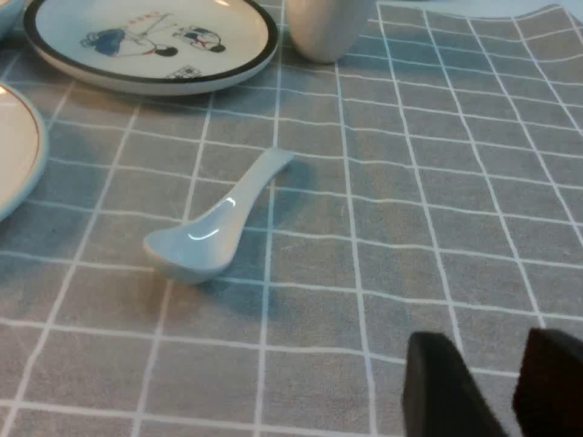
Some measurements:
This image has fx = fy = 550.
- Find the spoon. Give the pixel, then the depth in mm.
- 200,240, 278 mm
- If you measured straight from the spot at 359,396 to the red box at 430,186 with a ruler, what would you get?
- Can't see any red box
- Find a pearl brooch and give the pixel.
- Not in frame
